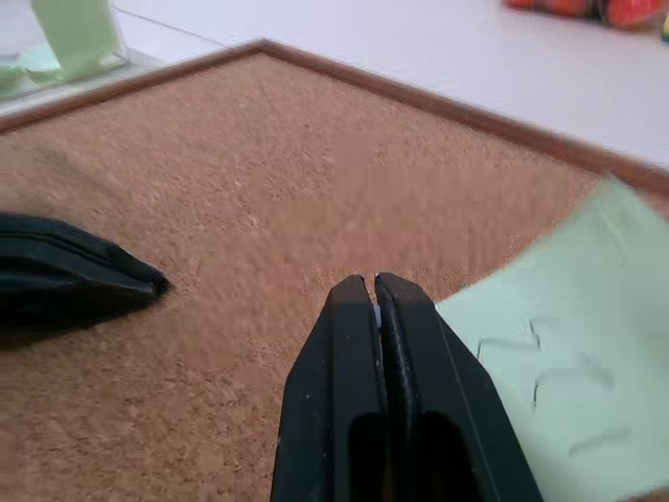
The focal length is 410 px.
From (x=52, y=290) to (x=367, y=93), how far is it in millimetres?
187

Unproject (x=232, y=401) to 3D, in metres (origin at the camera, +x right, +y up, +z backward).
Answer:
(-0.023, -0.036, -0.100)

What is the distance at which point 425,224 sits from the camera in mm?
147

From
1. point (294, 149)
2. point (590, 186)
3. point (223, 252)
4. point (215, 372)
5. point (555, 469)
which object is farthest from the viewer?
point (294, 149)

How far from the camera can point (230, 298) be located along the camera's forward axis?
0.123 meters

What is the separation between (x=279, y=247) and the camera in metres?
0.140

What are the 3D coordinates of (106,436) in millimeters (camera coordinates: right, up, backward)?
(-51, -42, -94)

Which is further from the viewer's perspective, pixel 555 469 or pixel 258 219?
pixel 258 219

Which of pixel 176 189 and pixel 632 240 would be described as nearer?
pixel 632 240

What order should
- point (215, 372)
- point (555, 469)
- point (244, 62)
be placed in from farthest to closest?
point (244, 62) > point (215, 372) > point (555, 469)

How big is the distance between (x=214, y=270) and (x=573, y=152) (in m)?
0.157

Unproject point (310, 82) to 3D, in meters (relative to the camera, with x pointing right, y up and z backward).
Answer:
(-0.010, 0.103, -0.248)

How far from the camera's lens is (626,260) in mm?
114

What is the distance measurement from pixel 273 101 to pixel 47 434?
0.613 ft

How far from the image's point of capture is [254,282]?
0.128 m

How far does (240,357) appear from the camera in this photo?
0.109 meters

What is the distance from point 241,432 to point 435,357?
0.052 meters

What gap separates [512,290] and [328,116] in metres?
0.138

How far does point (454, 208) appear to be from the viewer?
0.153 metres

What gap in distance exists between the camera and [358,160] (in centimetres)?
18.0

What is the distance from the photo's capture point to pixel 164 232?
14.7cm

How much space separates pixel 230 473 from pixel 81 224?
0.112m
